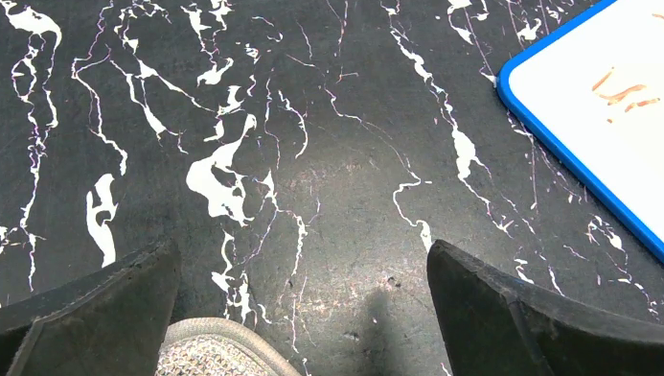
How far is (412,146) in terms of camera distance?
21.5cm

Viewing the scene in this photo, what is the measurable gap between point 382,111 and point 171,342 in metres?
0.15

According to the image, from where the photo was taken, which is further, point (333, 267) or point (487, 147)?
point (487, 147)

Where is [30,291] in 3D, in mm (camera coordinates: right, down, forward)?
(-125, 43, 162)

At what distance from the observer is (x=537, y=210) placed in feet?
0.69

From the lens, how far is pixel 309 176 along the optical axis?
20.0cm

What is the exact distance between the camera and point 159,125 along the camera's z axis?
0.657 ft

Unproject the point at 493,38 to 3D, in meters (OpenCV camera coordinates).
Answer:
(0.096, -0.088, 0.252)

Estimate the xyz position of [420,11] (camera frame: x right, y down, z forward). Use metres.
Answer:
(0.053, -0.106, 0.254)

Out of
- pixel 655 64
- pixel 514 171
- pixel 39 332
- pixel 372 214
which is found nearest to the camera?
pixel 39 332

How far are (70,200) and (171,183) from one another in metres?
0.04

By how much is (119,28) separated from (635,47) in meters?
0.30

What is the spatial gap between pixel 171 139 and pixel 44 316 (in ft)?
0.44

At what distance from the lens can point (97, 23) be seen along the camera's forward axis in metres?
0.22

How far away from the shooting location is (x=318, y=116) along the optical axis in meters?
0.21

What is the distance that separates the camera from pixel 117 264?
11.2cm

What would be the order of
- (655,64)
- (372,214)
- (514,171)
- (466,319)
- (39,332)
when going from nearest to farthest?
(39,332) < (466,319) < (372,214) < (514,171) < (655,64)

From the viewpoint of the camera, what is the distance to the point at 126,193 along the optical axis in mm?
184

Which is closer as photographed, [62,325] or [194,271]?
[62,325]

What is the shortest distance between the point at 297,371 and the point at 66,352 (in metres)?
0.10

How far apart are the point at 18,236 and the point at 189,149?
0.269 ft

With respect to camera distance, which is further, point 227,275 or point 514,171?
point 514,171

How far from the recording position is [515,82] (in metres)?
0.24
